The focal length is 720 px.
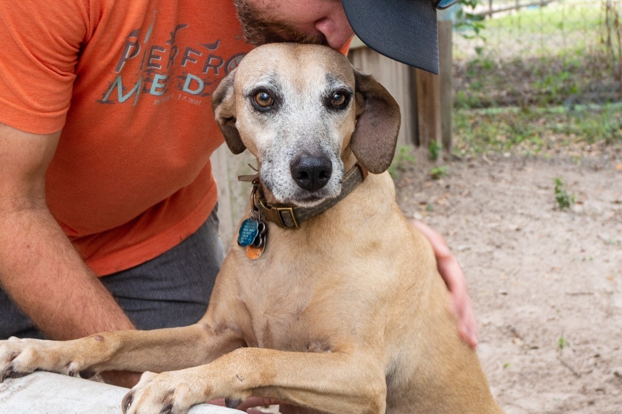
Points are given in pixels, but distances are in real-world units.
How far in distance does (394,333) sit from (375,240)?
0.32 meters

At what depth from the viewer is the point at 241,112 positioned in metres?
2.49

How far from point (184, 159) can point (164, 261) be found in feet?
2.10

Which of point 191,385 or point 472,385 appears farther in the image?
point 472,385

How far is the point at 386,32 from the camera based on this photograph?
2.29m

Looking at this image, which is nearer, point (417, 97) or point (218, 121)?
point (218, 121)

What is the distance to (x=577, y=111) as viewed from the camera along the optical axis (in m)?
8.09

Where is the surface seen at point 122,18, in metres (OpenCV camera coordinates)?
(-0.62, -0.62, 2.33)

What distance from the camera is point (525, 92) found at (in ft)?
28.5

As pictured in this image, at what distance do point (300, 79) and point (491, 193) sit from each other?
415 centimetres

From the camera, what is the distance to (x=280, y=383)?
2041 mm

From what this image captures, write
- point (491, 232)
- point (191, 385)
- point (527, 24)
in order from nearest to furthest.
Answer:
point (191, 385) < point (491, 232) < point (527, 24)

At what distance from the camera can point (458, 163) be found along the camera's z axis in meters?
7.12

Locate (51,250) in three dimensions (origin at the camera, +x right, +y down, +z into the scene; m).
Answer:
(-0.87, 0.14, 2.38)

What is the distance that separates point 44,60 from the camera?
2.16m

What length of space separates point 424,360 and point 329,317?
0.43 meters

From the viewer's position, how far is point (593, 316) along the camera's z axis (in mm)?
4102

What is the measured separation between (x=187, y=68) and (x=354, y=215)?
83cm

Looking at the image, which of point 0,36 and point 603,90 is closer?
point 0,36

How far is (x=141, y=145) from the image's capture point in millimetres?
2648

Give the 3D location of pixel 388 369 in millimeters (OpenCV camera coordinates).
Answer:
(263, 552, 2430)

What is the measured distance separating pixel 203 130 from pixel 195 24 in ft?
1.39

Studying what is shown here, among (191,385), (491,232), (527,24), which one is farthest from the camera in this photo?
(527,24)
